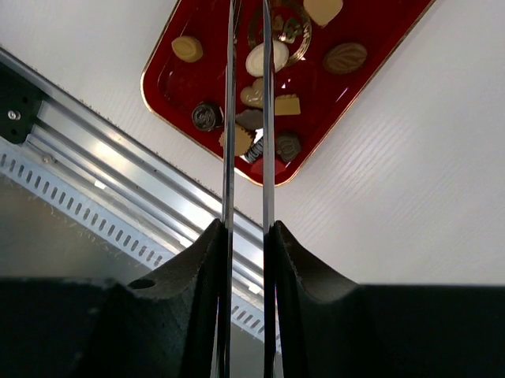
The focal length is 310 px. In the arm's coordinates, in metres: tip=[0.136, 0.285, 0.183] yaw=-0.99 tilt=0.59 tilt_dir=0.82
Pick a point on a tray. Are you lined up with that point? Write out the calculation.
Tray: at (339, 98)
Where the gripper would land: (276, 160)
Error right in the picture ~ 0.054 m
Error up in the picture ~ 0.057 m
Picture right, in the arm's axes = (cos(yaw), sin(yaw)) = (cos(-0.99), sin(-0.99)) = (0.549, -0.836)
Picture up, in the arm's axes = (-sin(yaw), cos(yaw)) = (0.836, 0.549)
Move = error right * picture right + error up * picture up = 0.054 * (0.549, -0.836) + 0.057 * (0.836, 0.549) = (0.077, -0.014) m
Target = tip + move = (0.136, 0.285) + (0.077, -0.014) = (0.213, 0.271) m
Length of the move = sqrt(0.077**2 + (-0.014)**2) = 0.078 m
Lined up (within 0.02 m)? 0.078 >= 0.02, so no
